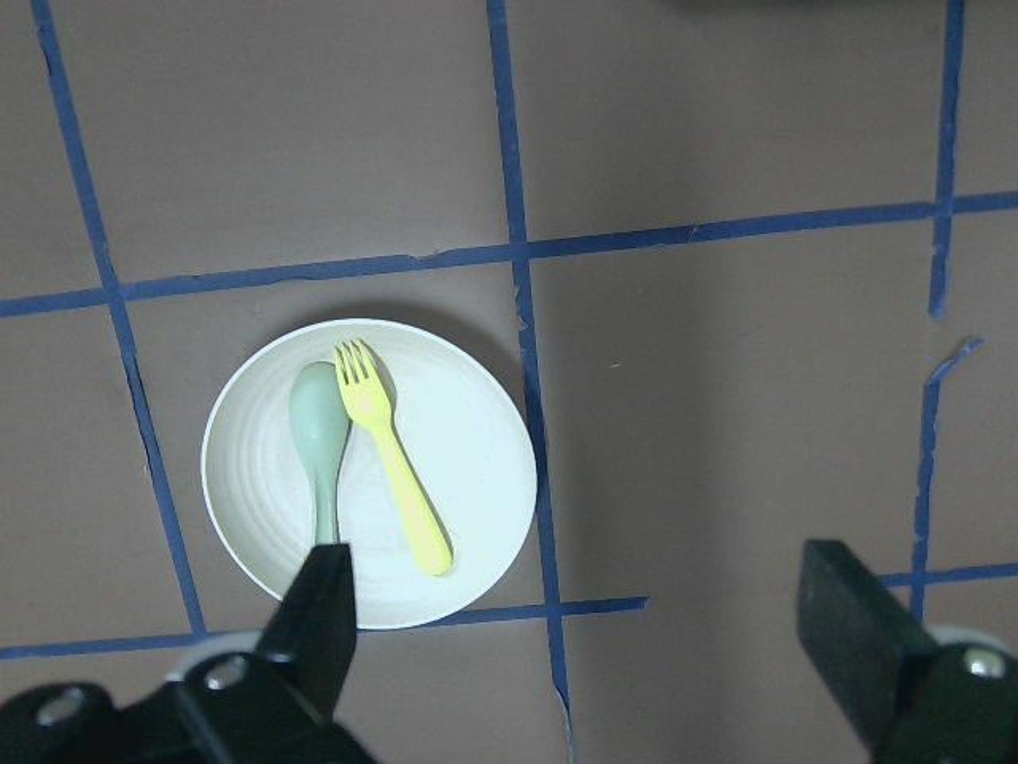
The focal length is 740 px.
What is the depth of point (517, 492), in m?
0.46
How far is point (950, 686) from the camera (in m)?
0.10
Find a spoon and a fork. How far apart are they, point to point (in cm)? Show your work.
Spoon: at (317, 440), depth ≈ 43.9 cm
Fork: at (393, 462), depth ≈ 45.0 cm
Difference in the image plane ≈ 4.5 cm
Depth difference = 45.0 - 43.9 = 1.1 cm
Total distance = sqrt(difference in the image plane^2 + depth difference^2) = sqrt(4.5^2 + 1.1^2) = 4.6 cm
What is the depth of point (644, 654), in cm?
50.5
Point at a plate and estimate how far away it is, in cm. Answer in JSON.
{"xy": [479, 462], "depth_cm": 46.3}
